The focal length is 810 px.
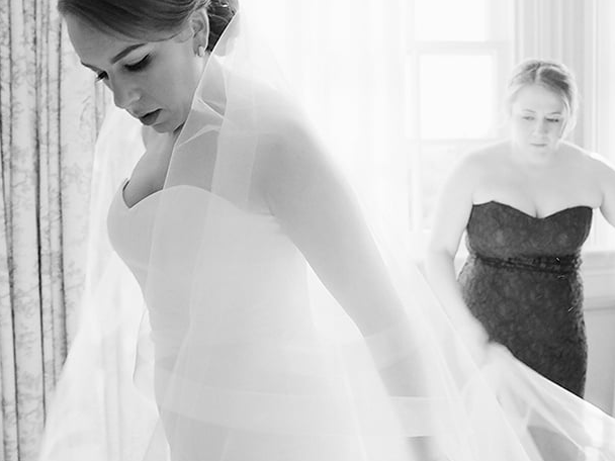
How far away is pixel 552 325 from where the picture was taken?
243cm

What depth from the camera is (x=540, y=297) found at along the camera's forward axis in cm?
243

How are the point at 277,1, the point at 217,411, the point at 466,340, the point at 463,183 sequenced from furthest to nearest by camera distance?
the point at 277,1 → the point at 463,183 → the point at 466,340 → the point at 217,411

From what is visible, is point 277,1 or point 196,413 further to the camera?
point 277,1

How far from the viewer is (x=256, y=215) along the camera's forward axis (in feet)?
3.30

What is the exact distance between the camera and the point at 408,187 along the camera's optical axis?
3076 millimetres

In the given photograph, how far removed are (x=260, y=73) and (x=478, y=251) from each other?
147 centimetres

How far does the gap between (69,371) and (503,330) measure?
141 centimetres

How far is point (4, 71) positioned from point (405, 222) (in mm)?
1485

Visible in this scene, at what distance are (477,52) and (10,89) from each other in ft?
5.90

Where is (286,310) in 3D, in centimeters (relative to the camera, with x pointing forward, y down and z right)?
(107, 10, -3)

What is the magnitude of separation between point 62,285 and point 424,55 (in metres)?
1.67

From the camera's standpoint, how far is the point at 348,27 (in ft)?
9.72

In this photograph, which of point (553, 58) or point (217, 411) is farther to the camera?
point (553, 58)

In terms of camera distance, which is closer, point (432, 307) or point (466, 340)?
point (432, 307)

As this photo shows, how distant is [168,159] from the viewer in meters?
1.14

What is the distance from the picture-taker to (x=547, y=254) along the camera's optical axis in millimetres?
2440

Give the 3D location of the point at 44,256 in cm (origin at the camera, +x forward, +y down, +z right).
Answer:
(273, 8, -87)

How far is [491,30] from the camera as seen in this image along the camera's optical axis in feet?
10.8

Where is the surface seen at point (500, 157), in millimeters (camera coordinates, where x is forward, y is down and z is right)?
(2504, -228, 599)

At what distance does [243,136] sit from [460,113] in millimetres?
2466

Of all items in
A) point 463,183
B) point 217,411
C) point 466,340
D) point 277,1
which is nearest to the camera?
point 217,411

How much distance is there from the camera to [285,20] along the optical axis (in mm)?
2930
